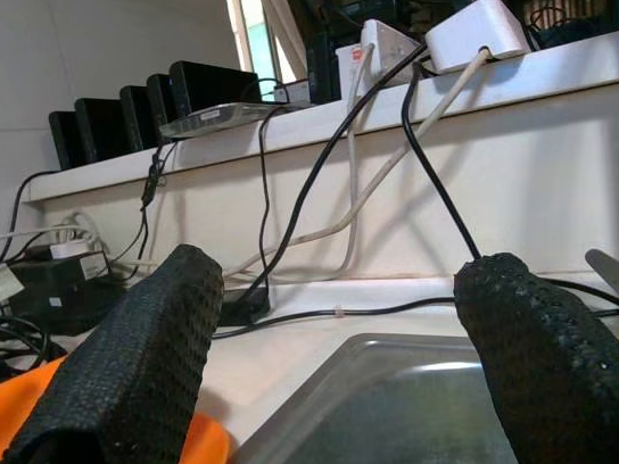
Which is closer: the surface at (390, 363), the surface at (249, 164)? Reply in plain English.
The closer one is the surface at (390, 363).
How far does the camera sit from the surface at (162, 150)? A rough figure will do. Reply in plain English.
The camera is 0.62 metres from the surface at (162, 150).
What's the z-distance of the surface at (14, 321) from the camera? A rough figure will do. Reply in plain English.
About 0.59 metres.
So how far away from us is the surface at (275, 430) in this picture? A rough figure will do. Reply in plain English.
The depth is 0.34 metres.
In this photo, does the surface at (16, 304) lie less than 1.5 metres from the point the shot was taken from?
Yes.
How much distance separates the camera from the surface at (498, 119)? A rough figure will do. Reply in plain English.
I'd estimate 0.43 metres.
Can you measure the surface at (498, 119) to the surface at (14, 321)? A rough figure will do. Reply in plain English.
Somewhere around 0.62 metres.
